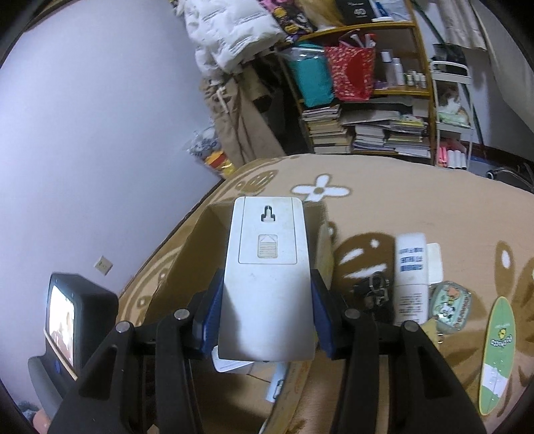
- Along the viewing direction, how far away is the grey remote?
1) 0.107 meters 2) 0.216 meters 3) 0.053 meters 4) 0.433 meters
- 1)
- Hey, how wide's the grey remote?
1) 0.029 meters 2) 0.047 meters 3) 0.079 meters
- 2)
